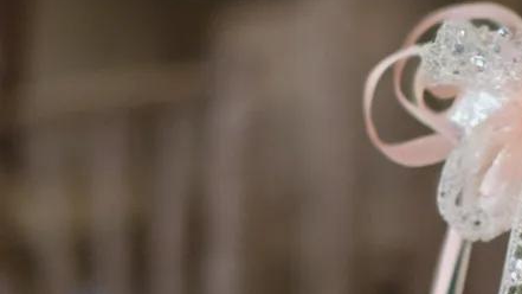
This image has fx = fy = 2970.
* **the ribbon bow depth (from camera):** 35.6 inches.
